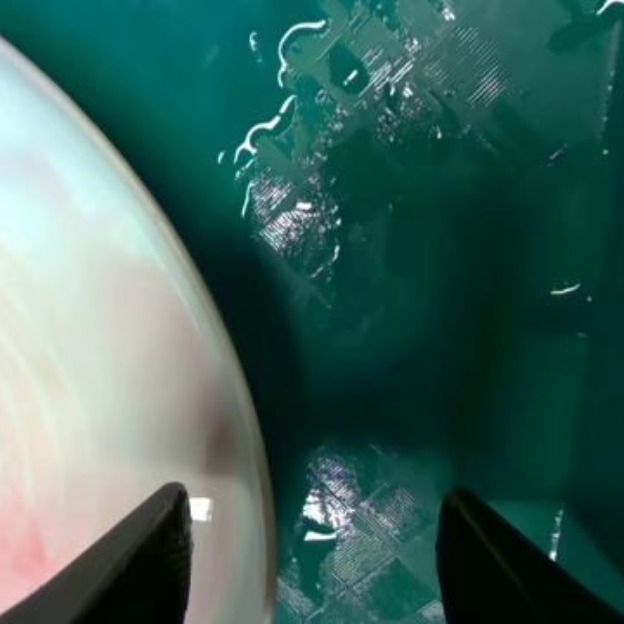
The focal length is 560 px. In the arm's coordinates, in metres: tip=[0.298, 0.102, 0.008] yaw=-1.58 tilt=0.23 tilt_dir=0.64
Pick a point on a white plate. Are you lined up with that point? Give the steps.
White plate: at (2, 382)
Where the gripper would land: (321, 474)
Gap right in the picture ≈ -0.061 m
Gap up in the picture ≈ 0.018 m
Picture right, in the arm's axes = (cos(yaw), sin(yaw)) = (cos(-1.58), sin(-1.58)) = (-0.009, -1.000)
Picture up, in the arm's axes = (-sin(yaw), cos(yaw)) = (1.000, -0.009)
Move = gap right × picture right + gap up × picture up = -0.061 × (-0.009, -1.000) + 0.018 × (1.000, -0.009) = (0.019, 0.061) m
New position = tip + move = (0.298, 0.102) + (0.019, 0.061) = (0.317, 0.163) m
Length of the move = √(0.019² + 0.061²) = 0.064 m
Lined up (within 0.02 m)? 0.064 ≥ 0.02, so no
